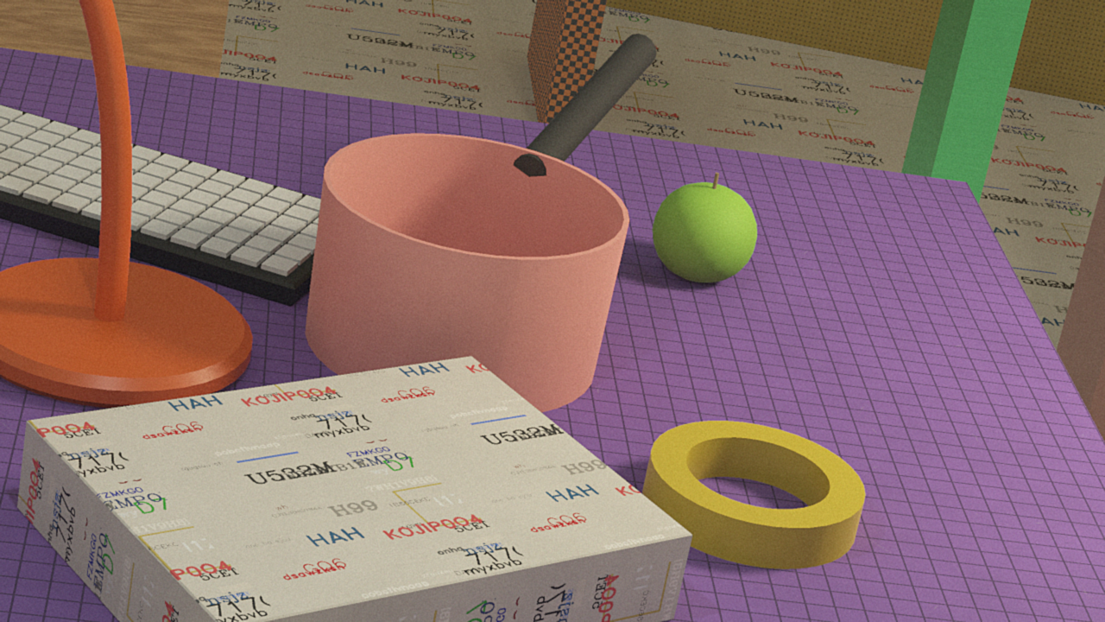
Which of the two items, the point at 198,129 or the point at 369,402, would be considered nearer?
the point at 369,402

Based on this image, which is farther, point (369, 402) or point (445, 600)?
point (369, 402)

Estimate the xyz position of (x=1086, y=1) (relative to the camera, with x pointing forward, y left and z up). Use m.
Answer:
(4.539, -0.878, 0.509)

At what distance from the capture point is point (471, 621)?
4.081 feet

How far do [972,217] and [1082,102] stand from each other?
279.4 cm

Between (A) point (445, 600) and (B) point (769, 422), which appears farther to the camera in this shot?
(B) point (769, 422)

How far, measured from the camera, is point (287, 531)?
124.1cm

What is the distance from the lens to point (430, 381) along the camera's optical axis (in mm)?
1404

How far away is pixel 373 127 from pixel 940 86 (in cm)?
104.3

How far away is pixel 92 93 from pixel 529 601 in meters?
0.683

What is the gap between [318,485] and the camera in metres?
1.284

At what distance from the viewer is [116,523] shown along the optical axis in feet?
4.032

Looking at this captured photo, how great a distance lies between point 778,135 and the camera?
420.0cm

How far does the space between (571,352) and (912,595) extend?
23.6 cm

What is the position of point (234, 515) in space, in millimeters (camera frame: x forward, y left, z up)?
(1246, 144, -92)

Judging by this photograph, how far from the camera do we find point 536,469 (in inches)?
52.63

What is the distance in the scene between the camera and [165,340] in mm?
1461
